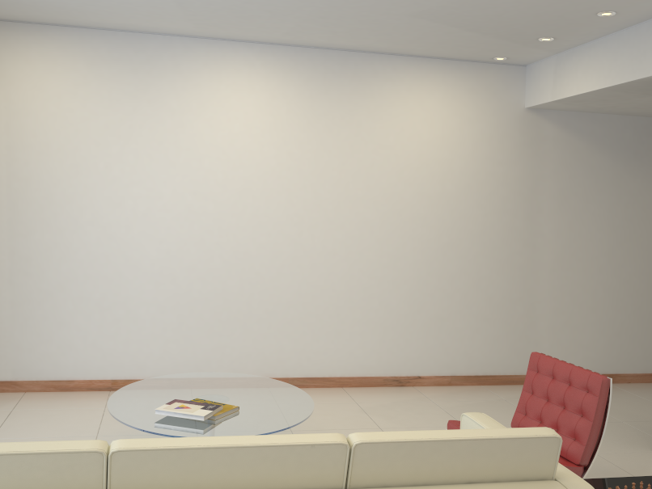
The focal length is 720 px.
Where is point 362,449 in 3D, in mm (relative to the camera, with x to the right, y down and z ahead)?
(123, 686, 2472)

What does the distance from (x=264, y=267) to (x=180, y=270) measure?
0.76 meters

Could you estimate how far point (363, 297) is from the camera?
6.87 meters

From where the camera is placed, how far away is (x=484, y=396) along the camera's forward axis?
22.2 feet

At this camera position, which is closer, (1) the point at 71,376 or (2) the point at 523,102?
(1) the point at 71,376

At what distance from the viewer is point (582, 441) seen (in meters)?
4.09

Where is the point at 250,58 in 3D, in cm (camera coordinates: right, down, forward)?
(-70, -172, 649)

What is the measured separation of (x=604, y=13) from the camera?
202 inches

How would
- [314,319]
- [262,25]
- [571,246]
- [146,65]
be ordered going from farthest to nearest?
[571,246] → [314,319] → [146,65] → [262,25]

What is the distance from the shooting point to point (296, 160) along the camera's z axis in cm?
665

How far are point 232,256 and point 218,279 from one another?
242 mm

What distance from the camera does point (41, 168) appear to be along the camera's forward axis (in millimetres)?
6163

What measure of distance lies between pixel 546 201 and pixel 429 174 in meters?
1.27

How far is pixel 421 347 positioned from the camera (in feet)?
23.1

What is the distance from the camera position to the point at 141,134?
6.33 m

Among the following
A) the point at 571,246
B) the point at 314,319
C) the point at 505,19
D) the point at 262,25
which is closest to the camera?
the point at 505,19

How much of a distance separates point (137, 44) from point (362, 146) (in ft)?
7.46

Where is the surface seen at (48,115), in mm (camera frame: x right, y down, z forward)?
(-2420, -1118, 6146)

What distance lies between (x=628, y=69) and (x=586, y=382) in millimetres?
2684

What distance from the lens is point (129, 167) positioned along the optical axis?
632 cm

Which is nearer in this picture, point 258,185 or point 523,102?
point 258,185

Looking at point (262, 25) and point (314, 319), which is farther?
point (314, 319)

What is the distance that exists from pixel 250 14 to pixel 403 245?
2660 mm
